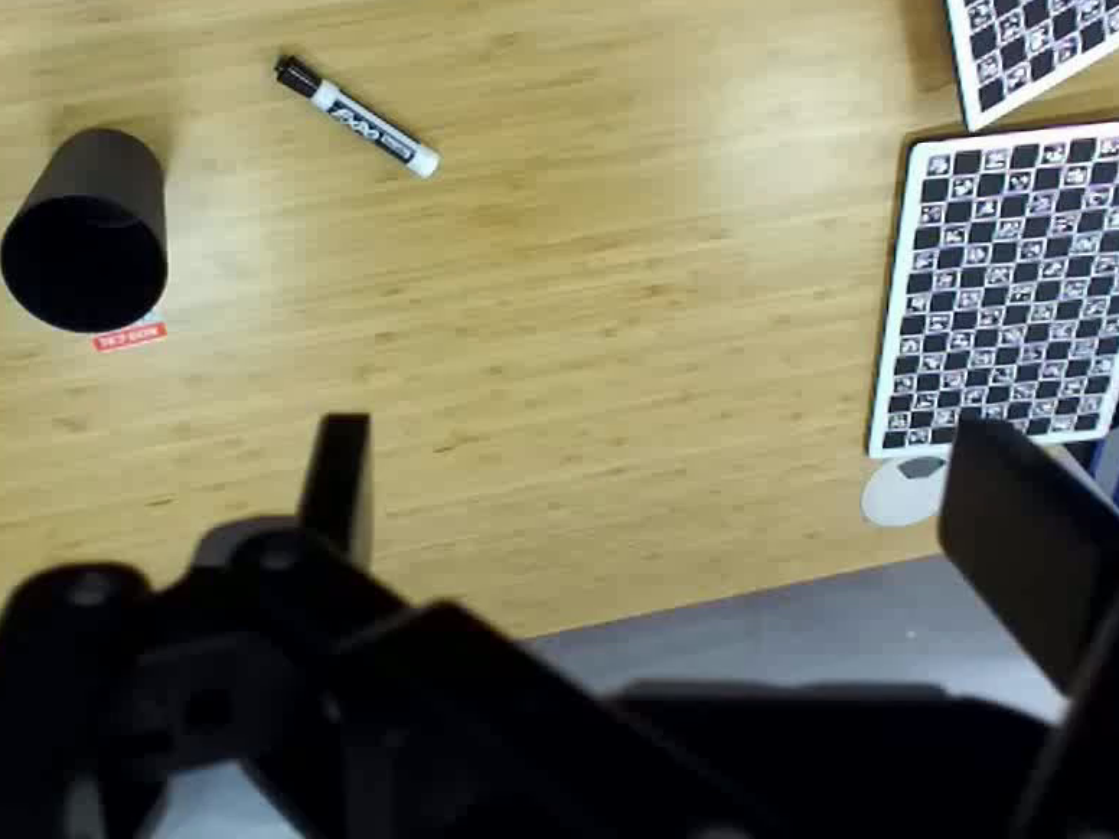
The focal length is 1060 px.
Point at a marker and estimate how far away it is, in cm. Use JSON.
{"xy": [297, 77], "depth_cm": 64.5}
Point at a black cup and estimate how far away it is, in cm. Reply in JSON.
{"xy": [85, 231], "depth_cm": 65.7}
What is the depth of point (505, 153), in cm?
71.9
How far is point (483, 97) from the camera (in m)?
0.695
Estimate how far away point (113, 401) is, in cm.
78.0
